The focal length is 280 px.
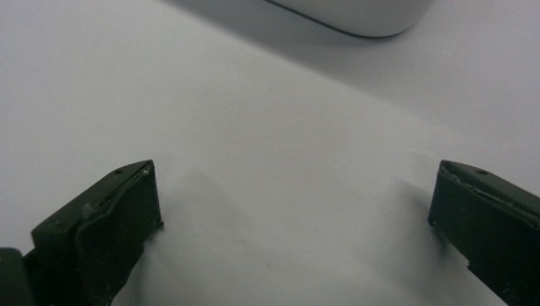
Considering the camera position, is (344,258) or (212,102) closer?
(344,258)

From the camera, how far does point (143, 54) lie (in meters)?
0.131

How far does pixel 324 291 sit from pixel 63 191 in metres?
0.099

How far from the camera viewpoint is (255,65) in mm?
127

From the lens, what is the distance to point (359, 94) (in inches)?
4.72

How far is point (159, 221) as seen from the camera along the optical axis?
96mm

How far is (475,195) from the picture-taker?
0.220ft

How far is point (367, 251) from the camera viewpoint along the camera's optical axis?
93 millimetres

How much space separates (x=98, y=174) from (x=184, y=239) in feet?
0.141

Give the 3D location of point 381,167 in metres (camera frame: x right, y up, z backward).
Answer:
(0.043, -0.006, -0.105)

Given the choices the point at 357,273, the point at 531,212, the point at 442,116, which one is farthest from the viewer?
the point at 442,116

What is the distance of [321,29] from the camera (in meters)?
0.136

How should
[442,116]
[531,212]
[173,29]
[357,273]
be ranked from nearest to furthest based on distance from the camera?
[531,212] → [357,273] → [442,116] → [173,29]

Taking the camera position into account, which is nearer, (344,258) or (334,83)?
(344,258)

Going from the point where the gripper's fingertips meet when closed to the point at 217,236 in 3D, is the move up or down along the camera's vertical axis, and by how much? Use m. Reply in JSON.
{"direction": "down", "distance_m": 0.022}

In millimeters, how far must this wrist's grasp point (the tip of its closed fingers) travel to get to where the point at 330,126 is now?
23

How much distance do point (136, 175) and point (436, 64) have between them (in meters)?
0.133

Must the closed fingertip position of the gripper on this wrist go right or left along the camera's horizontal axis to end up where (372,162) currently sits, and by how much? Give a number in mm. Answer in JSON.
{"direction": "right", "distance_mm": 31}

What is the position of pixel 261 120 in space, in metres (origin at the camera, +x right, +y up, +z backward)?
(-0.003, 0.013, -0.115)

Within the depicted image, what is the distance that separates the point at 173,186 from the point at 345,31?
0.348 feet

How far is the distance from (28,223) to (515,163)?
180 mm

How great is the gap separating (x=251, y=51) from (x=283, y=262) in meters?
0.094

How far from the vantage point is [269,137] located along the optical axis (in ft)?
0.365

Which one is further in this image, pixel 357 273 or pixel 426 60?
pixel 426 60

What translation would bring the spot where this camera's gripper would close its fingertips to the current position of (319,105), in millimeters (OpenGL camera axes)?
(12, 27, -5)

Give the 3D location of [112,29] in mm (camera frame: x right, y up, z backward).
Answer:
(-79, 62, -138)

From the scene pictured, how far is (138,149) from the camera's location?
0.108 m
